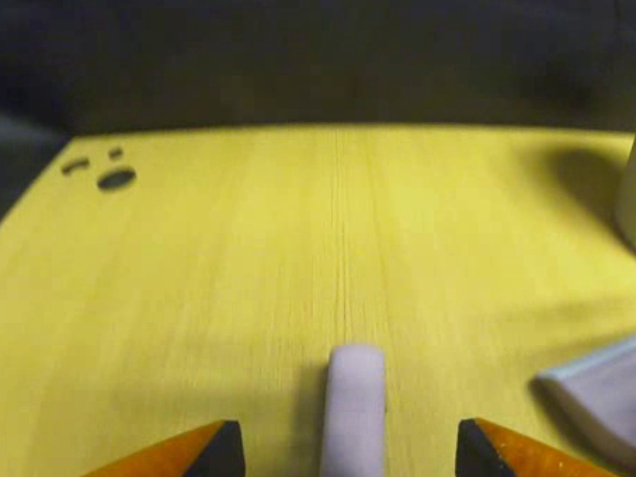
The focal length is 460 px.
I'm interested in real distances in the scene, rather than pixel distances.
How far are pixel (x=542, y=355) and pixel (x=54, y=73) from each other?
71.7 cm
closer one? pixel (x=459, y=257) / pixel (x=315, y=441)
pixel (x=315, y=441)
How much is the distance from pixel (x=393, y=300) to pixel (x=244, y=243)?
16.6 cm
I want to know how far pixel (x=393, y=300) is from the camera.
38.1 cm
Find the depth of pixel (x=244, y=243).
45.1 cm
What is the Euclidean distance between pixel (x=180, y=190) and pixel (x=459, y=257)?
34.2 cm
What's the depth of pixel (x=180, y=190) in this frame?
53.7 cm
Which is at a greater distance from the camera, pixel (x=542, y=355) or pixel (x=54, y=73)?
pixel (x=54, y=73)
